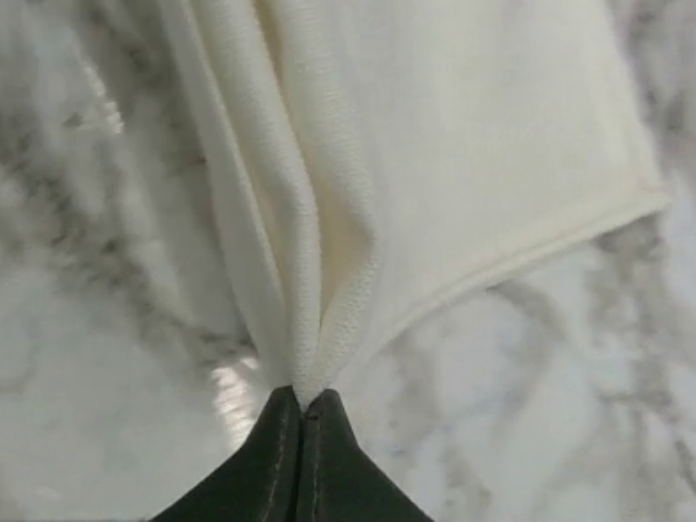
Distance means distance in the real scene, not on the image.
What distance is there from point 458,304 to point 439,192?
44 millimetres

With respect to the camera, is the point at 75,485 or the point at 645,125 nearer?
the point at 75,485

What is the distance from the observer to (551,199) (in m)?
0.280

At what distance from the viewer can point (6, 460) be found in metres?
0.220

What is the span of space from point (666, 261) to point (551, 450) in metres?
0.095

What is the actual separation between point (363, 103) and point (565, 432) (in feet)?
0.518

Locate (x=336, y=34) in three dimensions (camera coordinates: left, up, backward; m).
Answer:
(0.004, 0.077, -0.244)

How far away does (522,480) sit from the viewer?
283 mm

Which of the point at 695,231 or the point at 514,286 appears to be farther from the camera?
the point at 695,231

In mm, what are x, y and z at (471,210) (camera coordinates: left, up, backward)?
(-47, 19, -268)

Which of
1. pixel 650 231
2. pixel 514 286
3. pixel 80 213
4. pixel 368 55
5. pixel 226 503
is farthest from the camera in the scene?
pixel 650 231

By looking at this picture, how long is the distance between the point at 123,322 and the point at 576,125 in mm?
189

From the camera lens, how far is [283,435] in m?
0.113

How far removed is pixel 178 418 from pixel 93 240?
2.62 inches

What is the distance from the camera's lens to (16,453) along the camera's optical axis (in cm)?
22.1

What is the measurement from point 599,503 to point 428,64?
0.196 metres

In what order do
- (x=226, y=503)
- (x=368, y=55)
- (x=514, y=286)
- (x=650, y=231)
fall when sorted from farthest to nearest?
(x=650, y=231) → (x=514, y=286) → (x=368, y=55) → (x=226, y=503)

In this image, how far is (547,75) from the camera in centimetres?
27.8

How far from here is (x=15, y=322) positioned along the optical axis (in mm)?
220

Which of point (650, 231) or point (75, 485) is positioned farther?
point (650, 231)

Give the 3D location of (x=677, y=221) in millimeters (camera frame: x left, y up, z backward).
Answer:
(-141, 17, -302)

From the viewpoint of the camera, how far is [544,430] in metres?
0.285

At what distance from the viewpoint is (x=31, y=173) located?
0.722 feet
